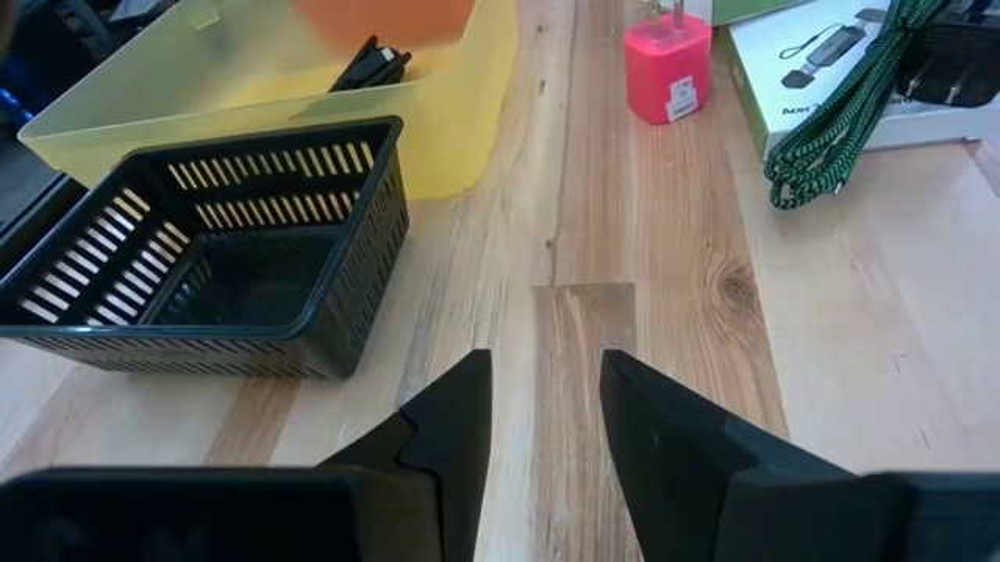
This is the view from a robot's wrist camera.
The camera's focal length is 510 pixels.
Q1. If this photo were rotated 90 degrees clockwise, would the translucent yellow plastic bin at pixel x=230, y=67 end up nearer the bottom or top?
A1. top

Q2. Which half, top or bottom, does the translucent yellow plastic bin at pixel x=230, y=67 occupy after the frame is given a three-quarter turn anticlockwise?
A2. top

